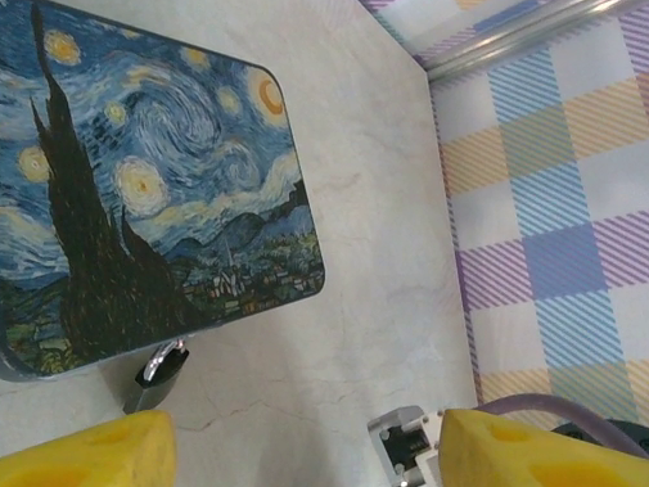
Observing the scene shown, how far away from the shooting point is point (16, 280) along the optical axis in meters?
0.144

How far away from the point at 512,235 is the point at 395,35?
0.334 metres

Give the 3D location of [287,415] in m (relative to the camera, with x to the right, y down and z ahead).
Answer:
(-0.025, 0.117, 0.340)

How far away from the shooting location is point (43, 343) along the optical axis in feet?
0.481

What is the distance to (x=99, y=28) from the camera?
0.188m

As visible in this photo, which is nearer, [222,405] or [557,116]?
[222,405]

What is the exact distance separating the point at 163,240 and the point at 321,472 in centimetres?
23.9

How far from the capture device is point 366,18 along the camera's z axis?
629mm

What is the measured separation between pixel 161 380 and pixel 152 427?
16.1 centimetres

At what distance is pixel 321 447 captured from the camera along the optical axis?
0.362 metres

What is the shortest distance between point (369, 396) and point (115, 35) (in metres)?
0.339

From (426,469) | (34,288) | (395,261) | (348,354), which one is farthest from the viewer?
(395,261)

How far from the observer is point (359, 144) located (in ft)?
1.723

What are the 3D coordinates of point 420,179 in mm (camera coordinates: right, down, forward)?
(122, -82, 648)

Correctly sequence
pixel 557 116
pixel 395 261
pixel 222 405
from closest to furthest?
pixel 222 405 < pixel 395 261 < pixel 557 116

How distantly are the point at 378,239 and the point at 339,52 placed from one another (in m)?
0.206

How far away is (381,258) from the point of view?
1.666ft

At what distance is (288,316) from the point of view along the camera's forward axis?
364 millimetres

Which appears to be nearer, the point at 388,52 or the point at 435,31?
the point at 388,52

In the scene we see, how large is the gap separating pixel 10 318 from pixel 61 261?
2.3 cm

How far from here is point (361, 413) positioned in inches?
16.31

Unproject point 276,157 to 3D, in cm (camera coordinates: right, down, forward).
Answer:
(-2.5, -4.5, 26.7)

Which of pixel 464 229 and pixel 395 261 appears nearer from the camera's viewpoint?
pixel 395 261
